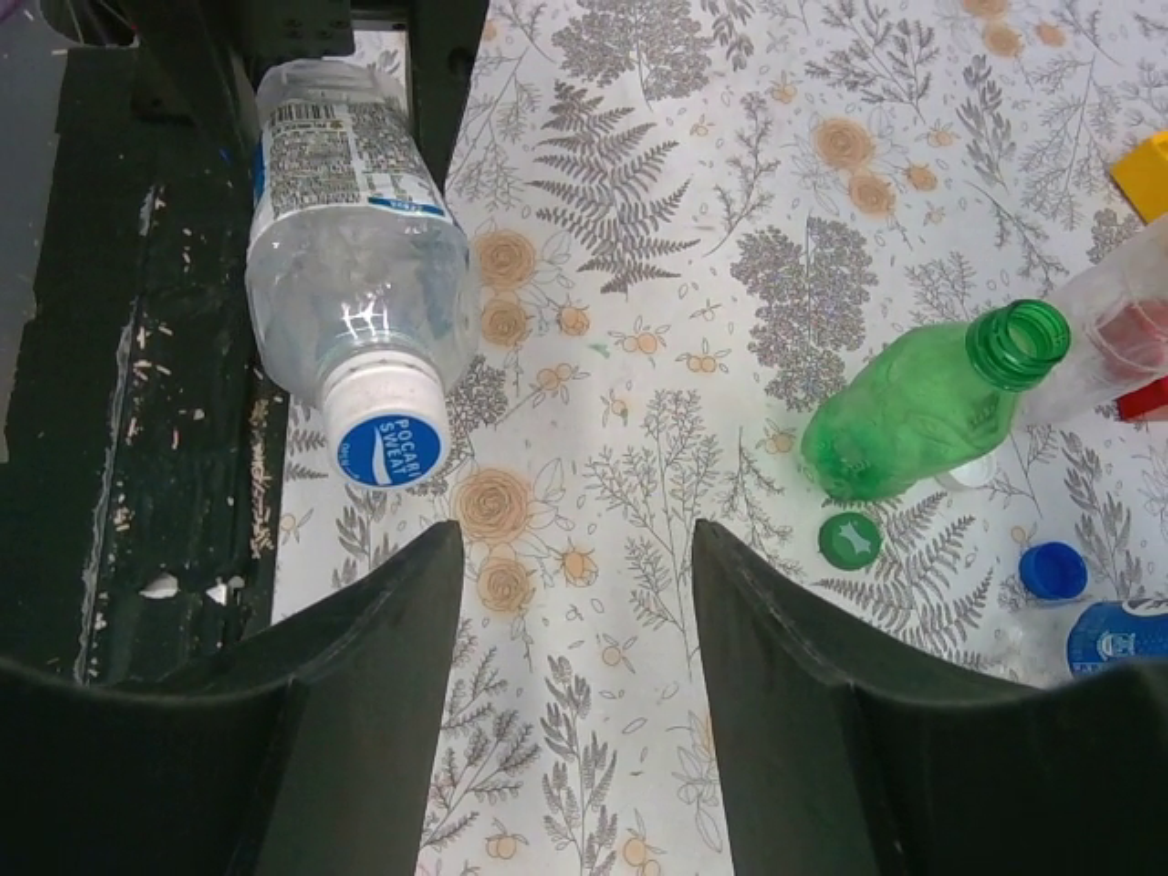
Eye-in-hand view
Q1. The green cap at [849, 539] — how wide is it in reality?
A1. 3.1 cm

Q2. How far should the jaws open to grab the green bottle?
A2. 5.9 cm

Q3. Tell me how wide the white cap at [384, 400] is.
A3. 2.8 cm

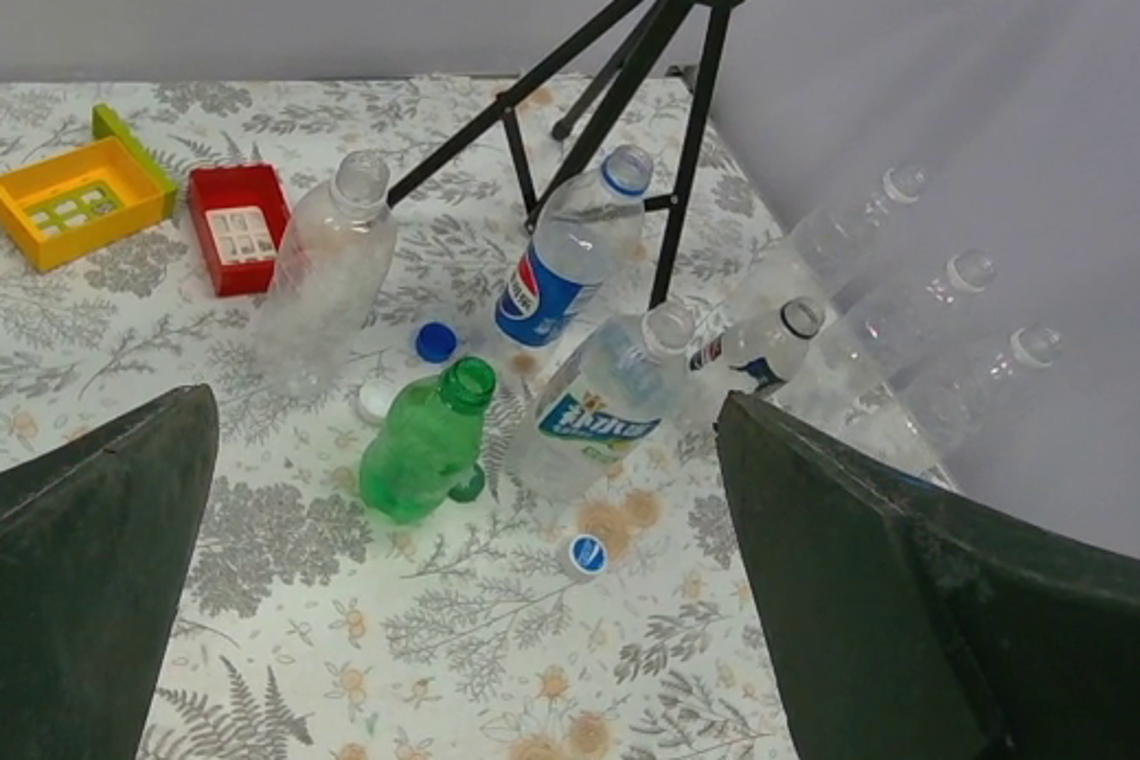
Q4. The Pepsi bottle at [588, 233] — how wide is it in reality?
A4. 6.0 cm

